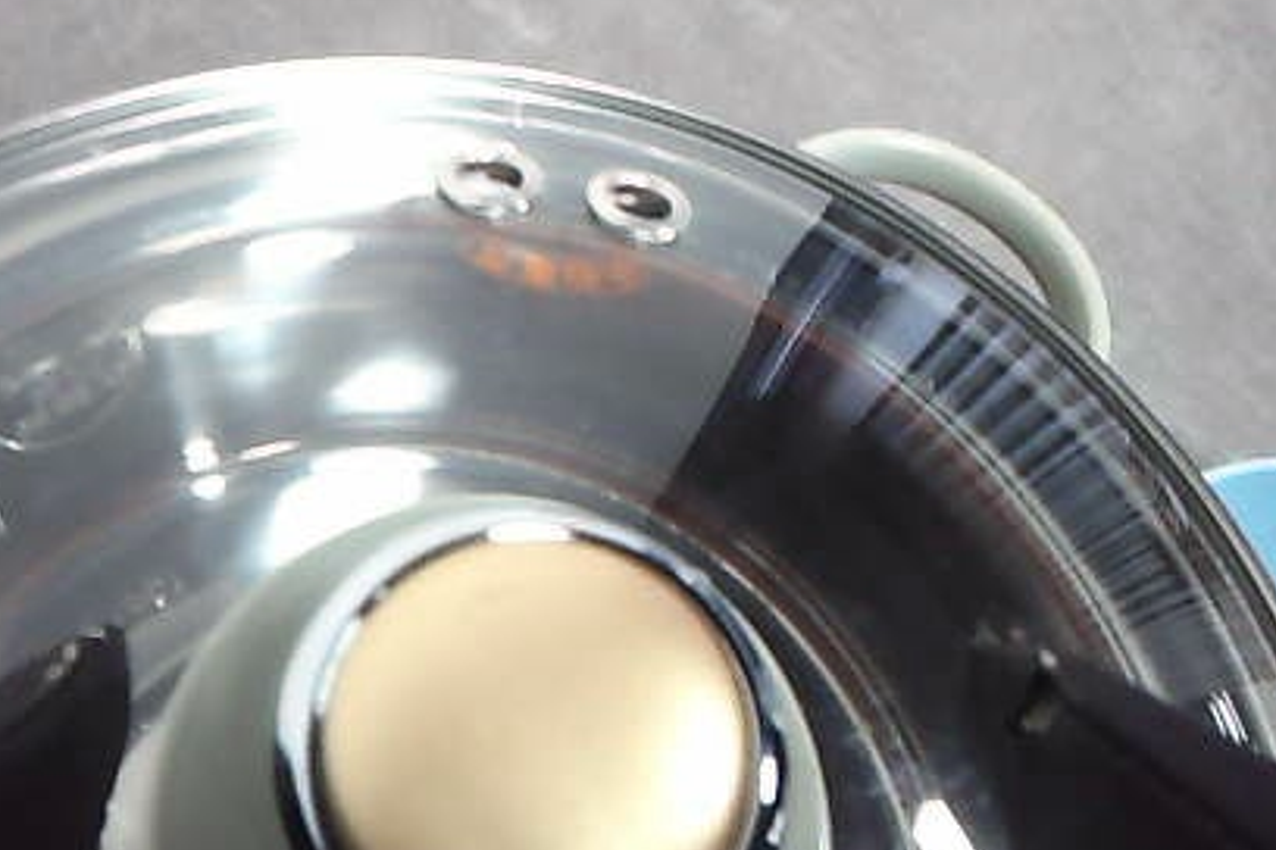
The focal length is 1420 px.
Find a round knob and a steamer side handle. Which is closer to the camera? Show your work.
Round knob: pixel (526, 767), depth ≈ 12.9 cm
Steamer side handle: pixel (996, 201), depth ≈ 26.2 cm
Compare the depths: 12.9 < 26.2
Closer: round knob
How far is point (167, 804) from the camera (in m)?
0.146
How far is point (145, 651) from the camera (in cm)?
23.9
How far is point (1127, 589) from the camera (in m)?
0.217
